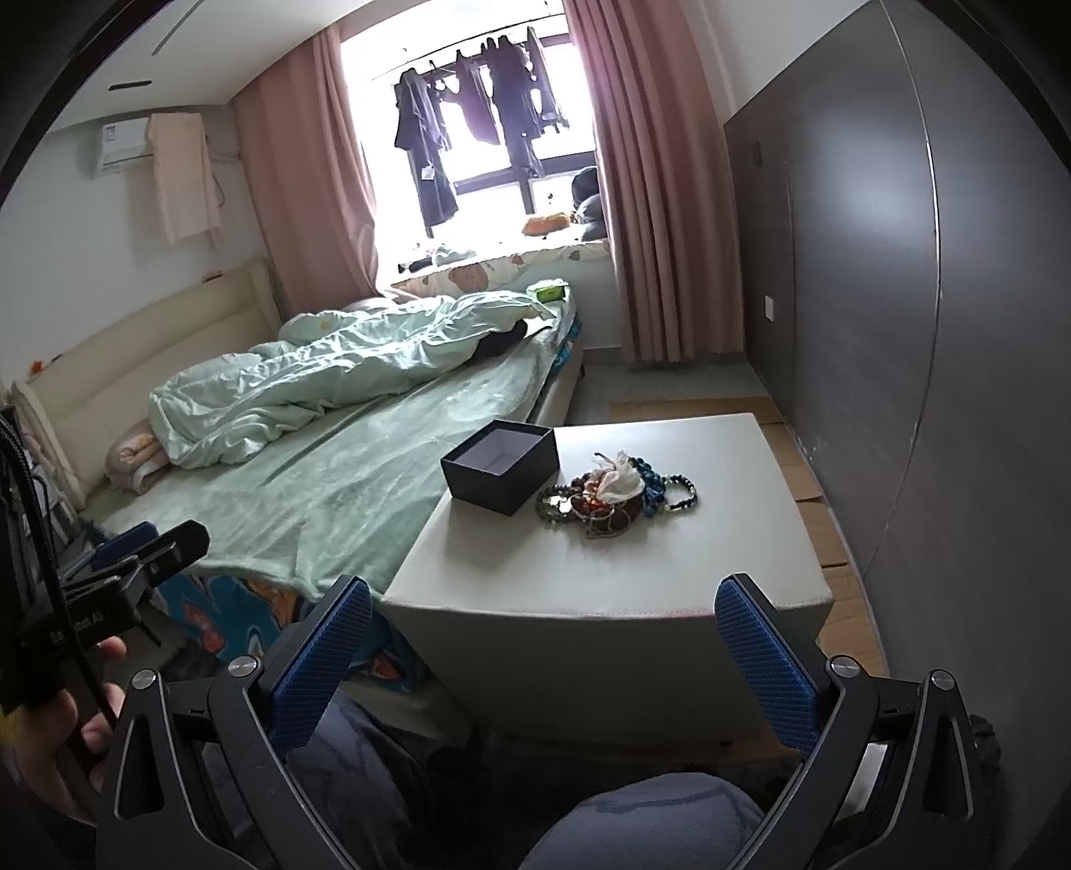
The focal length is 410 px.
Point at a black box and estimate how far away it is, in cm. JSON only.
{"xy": [500, 445], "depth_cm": 57.6}
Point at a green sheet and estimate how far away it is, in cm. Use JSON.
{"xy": [343, 494], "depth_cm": 59.1}
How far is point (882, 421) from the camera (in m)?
0.627
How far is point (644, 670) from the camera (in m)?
0.362
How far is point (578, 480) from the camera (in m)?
0.475
